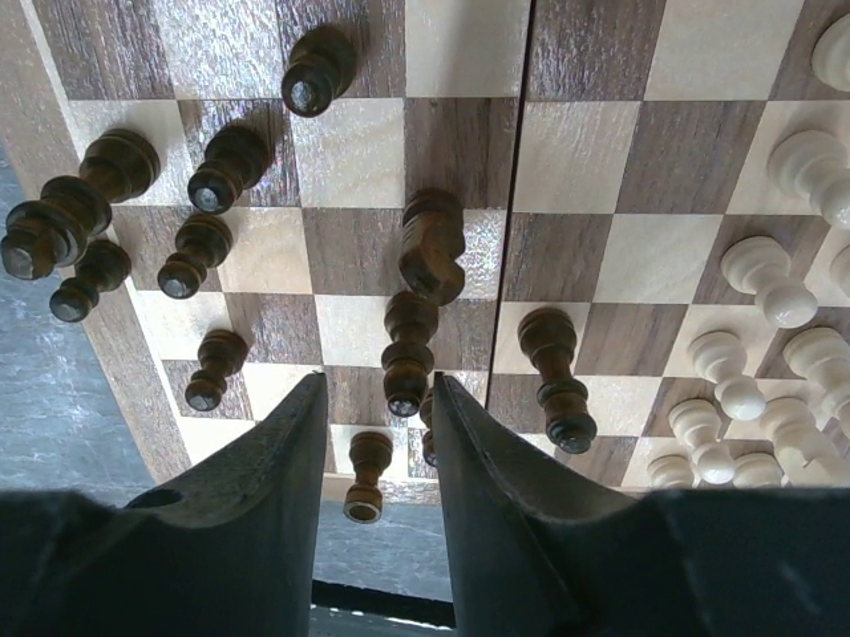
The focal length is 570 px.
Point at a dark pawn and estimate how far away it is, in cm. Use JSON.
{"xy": [105, 262], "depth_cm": 17.3}
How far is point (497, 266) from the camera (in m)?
0.170
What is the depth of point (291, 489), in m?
0.089
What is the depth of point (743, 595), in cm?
3.1
